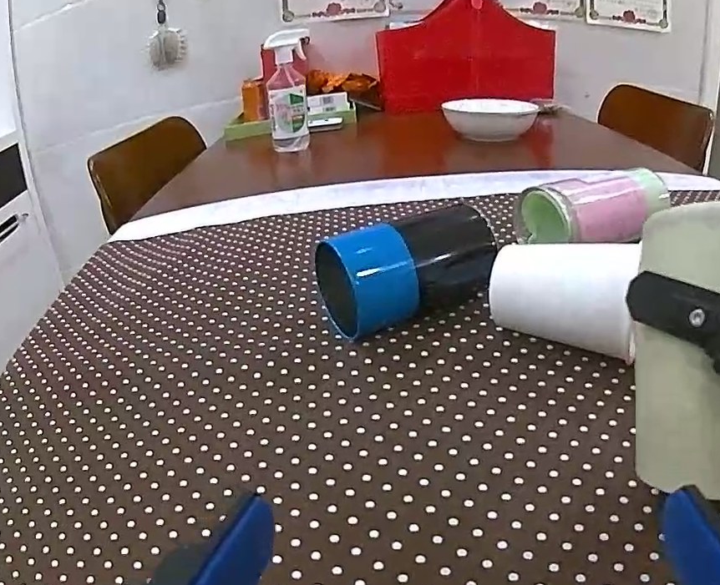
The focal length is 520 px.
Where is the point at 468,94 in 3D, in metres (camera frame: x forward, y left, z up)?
(1.140, -0.237, 0.476)

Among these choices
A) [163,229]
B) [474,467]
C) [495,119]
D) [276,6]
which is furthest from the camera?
[276,6]

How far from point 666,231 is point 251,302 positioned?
1.003ft

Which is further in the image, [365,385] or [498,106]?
[498,106]

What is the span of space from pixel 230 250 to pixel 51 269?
1279 mm

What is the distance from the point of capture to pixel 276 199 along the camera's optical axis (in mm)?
616

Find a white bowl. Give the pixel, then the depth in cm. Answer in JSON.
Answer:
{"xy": [489, 118], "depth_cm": 78.5}

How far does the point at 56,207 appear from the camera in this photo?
4.613 feet

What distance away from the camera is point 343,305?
1.110 feet

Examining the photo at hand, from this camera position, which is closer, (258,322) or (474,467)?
(474,467)

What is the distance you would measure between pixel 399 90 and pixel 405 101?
0.100 ft

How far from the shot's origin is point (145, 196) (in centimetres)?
87.6

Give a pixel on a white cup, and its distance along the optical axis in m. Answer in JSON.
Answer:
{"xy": [563, 297], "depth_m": 0.269}

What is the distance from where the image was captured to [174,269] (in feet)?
1.56

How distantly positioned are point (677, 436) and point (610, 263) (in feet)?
0.42

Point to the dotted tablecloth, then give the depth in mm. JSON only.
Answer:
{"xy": [379, 464], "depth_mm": 236}

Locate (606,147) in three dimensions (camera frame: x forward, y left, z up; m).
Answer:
(0.774, -0.403, 0.258)

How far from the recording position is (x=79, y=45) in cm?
118.9

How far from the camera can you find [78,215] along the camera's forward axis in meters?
1.42

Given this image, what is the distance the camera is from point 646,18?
1.19m
